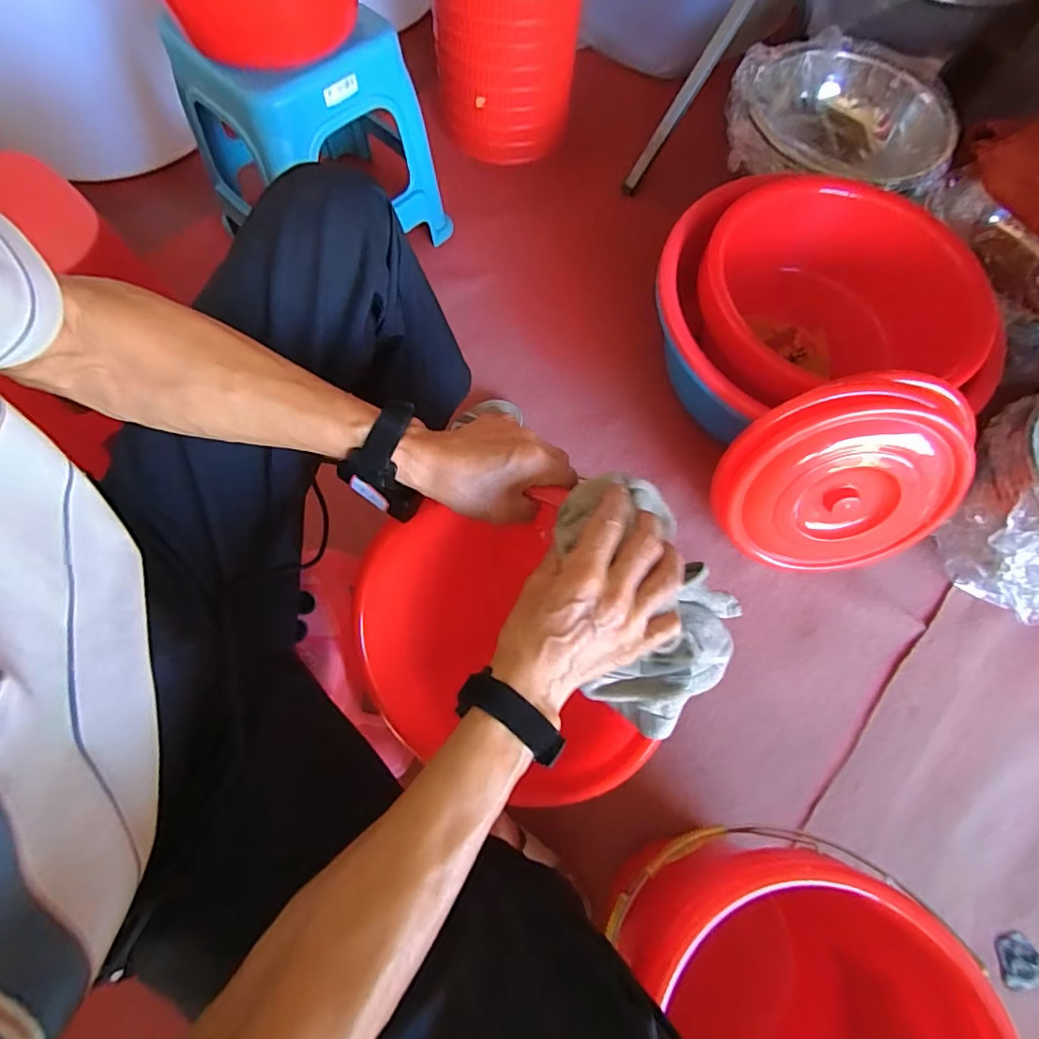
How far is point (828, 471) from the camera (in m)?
0.705
